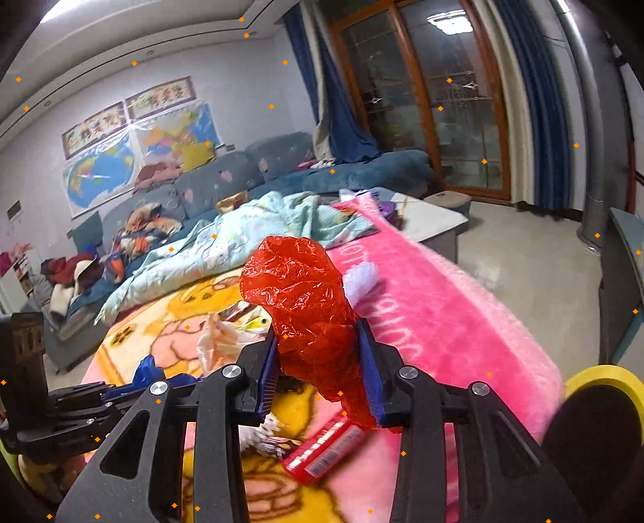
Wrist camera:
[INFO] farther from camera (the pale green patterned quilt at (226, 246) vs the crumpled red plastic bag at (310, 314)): The pale green patterned quilt.
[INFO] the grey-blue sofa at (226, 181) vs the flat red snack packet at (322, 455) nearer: The flat red snack packet.
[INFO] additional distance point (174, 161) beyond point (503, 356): 2.132 m.
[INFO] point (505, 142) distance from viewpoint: 1.477 m.
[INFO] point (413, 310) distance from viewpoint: 0.309 m.
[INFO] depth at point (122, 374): 0.326 m.
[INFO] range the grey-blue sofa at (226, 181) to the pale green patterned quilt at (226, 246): 2.200 m.
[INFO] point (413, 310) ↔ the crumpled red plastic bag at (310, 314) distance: 0.250 m.
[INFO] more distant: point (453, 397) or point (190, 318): Point (190, 318).
